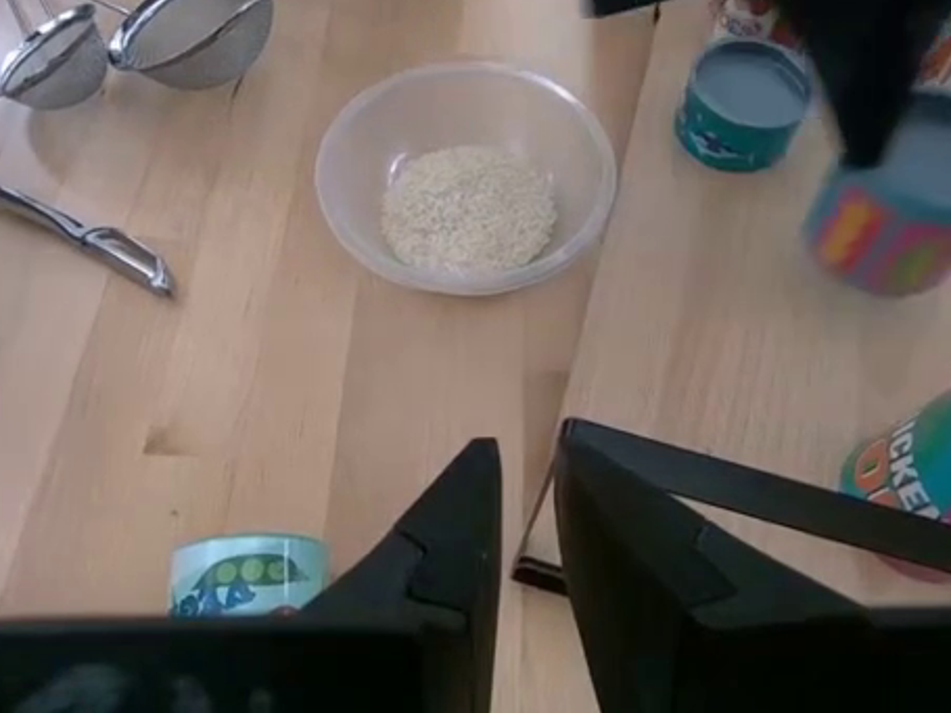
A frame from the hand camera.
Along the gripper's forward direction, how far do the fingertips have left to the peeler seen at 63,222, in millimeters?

Roughly 282 mm.

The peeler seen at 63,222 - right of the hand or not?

Nope

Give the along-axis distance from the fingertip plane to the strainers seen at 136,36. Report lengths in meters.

0.370 m along the approach axis.

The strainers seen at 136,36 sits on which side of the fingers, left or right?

I'm going with left.

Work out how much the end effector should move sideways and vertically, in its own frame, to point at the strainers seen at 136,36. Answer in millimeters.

The gripper should go 219 mm left and 98 mm up.

